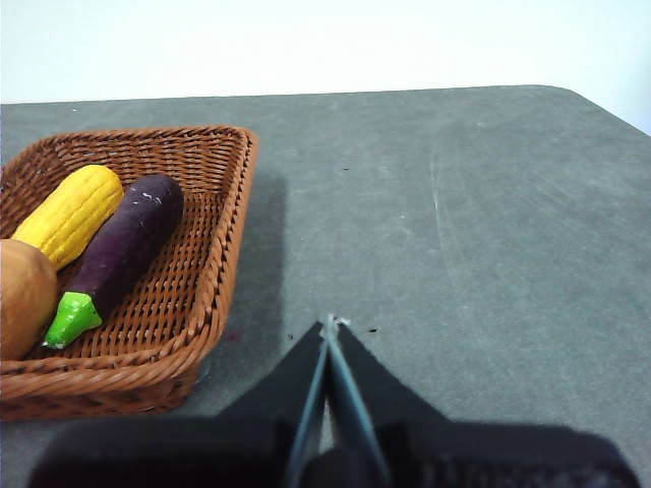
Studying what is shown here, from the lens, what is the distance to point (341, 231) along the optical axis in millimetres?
392

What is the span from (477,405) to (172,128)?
1.084ft

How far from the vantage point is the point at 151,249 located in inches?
12.67

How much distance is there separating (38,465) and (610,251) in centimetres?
39.9

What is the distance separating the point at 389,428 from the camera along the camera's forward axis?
0.216 feet

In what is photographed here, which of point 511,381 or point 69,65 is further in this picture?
point 69,65

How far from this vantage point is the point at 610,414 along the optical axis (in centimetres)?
24.4

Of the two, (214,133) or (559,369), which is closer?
(559,369)

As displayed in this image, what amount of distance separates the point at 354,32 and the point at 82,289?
551 millimetres

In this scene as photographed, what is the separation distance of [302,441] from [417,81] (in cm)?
70.8

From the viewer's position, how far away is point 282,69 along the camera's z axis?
69.1 centimetres

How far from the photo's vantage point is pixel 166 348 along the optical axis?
19.7 centimetres

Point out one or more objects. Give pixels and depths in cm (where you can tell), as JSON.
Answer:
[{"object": "yellow corn cob", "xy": [70, 210], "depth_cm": 32.4}, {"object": "orange-brown potato", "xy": [19, 296], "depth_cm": 23.6}, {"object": "brown wicker basket", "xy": [193, 304]}, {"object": "purple eggplant", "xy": [128, 249], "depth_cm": 29.9}]

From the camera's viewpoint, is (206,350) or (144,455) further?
(206,350)

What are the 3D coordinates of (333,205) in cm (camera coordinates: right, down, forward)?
(0.0, -3.4, 42.9)

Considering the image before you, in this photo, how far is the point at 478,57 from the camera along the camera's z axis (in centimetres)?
69.9

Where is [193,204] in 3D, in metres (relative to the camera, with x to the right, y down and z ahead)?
(-0.124, -0.034, 0.408)

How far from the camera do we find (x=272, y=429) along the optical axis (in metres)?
0.056
